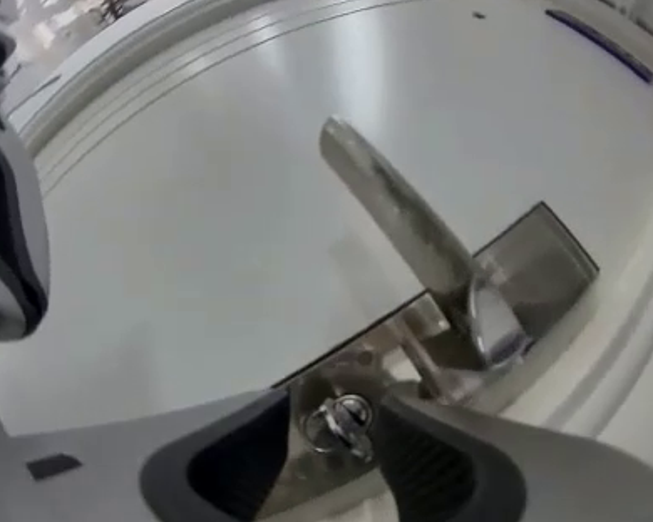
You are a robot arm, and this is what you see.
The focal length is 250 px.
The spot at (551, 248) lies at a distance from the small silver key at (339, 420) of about 17.8 cm.
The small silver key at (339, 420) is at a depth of 12.0 cm.
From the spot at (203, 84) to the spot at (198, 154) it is 15.1 cm.
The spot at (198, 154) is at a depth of 22.9 cm.
